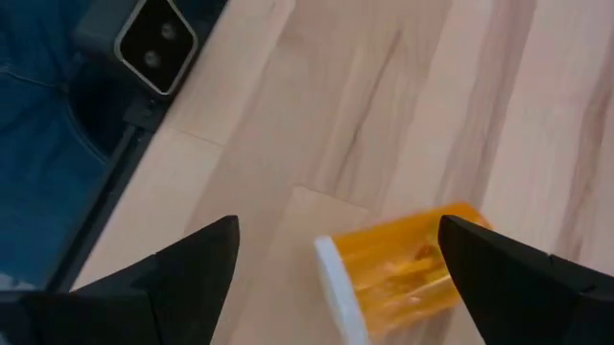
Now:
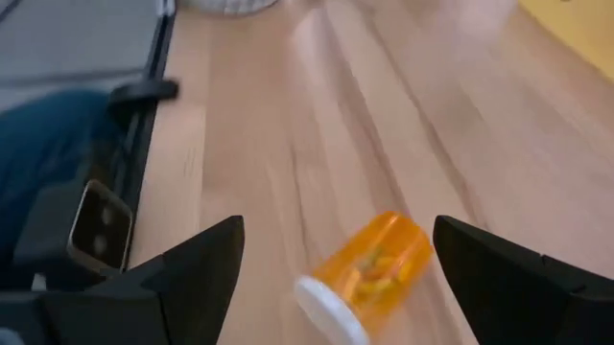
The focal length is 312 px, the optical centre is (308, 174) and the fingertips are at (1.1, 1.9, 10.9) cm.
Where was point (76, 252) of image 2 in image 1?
[122, 60]
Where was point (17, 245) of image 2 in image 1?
[78, 26]
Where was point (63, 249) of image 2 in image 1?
[111, 51]
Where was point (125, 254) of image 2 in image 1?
[178, 78]
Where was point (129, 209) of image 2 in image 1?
[194, 33]
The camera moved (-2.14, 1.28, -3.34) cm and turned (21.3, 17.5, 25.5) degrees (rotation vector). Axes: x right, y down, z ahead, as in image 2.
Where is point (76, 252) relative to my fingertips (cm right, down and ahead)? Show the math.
Same point in image 1: (122, 60)
Lens distortion: small
Corrected for the turn = (122, 60) rotated by (-21.3, -17.5, -25.5) degrees = (-50, 303)
Parallax in x = -50 - 76 = -126 px
Pixels from centre = -50 - 308 = -358 px
Depth = (focal length * move right - pixels from centre * move ahead) / parallax = (312 * (-2.14) - (-358) * (-3.34)) / (-126) = (-667.68 - 1195.72) / (-126) = -1863.4 / (-126) = 14.8 cm
Right of the camera = (x - centre x) * depth / focal length = (76 - 308) * 14.8 / 312 = -11.0 cm
Down from the camera = (y - centre y) * depth / focal length = (252 - 174) * 14.8 / 312 = 3.7 cm
From the fingertips = (right, down, depth) - fingertips = (-11.0, 3.7, 14.8) - (1.1, 1.9, 10.9) = (-12.1, 1.8, 3.9) cm
Between the fingers? no
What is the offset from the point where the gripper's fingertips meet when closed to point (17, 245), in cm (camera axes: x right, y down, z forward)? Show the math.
Same point in image 1: (78, 26)
Lens distortion: small
Corrected for the turn = (78, 26) rotated by (-21.3, -17.5, -25.5) degrees = (-131, 289)
Parallax in x = -131 - 17 = -148 px
Pixels from centre = -131 - 308 = -439 px
Depth = (focal length * move right - pixels from centre * move ahead) / parallax = (312 * (-2.14) - (-439) * (-3.34)) / (-148) = (-667.68 - 1466.26) / (-148) = -2133.94 / (-148) = 14.4 cm
Right of the camera = (x - centre x) * depth / focal length = (17 - 308) * 14.4 / 312 = -13.4 cm
Down from the camera = (y - centre y) * depth / focal length = (245 - 174) * 14.4 / 312 = 3.3 cm
From the fingertips = (right, down, depth) - fingertips = (-13.4, 3.3, 14.4) - (1.1, 1.9, 10.9) = (-14.5, 1.4, 3.5) cm
Between the fingers? no
